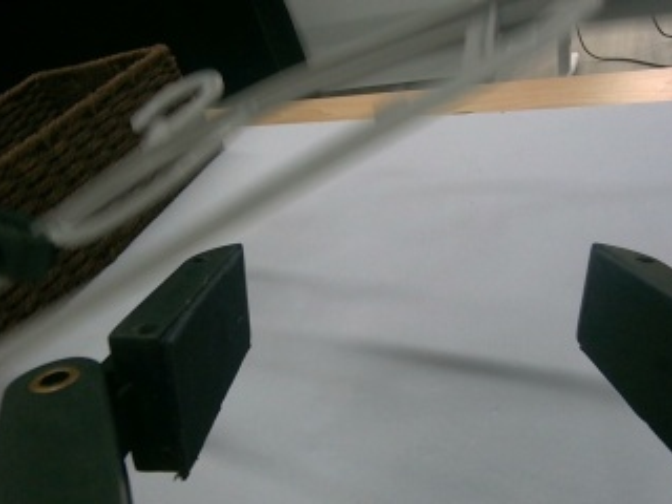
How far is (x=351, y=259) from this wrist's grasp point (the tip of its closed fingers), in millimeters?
220

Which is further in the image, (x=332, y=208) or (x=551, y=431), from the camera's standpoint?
(x=332, y=208)

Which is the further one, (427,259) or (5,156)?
(5,156)

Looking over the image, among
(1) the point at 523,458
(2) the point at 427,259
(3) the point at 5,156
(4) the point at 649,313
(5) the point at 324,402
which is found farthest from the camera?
(3) the point at 5,156

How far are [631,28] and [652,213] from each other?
1476mm

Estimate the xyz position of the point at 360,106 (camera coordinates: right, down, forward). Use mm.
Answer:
(29, -172, 535)

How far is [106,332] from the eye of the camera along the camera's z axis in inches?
14.43

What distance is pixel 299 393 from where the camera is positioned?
264 millimetres

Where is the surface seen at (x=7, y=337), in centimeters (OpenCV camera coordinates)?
(-26.1, 6.8, 38.3)

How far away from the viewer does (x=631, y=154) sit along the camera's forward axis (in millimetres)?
309

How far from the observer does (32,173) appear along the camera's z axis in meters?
0.388

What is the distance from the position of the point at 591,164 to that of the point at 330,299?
0.210 m

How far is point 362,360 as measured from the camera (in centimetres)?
26.5

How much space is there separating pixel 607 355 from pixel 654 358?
0.50 inches

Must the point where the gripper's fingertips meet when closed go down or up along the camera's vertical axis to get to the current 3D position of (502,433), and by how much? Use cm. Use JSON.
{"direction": "down", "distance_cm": 7.9}

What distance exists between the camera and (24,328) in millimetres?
390

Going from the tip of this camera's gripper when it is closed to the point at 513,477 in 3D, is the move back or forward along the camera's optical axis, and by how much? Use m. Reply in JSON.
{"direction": "forward", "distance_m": 0.082}

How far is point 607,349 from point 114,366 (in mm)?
89

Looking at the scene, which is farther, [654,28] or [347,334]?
[654,28]

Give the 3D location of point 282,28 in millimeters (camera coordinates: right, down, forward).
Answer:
(-147, -624, 1283)

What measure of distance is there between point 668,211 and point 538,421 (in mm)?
163

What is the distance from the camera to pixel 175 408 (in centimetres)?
7.0

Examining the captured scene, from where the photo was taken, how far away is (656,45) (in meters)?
1.246

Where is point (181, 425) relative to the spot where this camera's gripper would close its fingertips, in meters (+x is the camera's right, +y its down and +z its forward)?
(-0.041, 0.020, -0.041)

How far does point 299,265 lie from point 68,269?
21.6 cm

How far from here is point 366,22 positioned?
1.498 metres

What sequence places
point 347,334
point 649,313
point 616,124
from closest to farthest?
point 649,313 → point 347,334 → point 616,124
